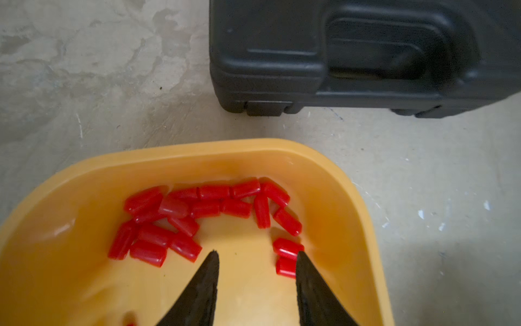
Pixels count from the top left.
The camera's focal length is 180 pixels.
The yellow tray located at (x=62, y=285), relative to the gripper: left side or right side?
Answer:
left
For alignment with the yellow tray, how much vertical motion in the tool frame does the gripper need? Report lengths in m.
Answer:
down by 0.011 meters
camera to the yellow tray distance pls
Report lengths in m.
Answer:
approximately 0.096 meters
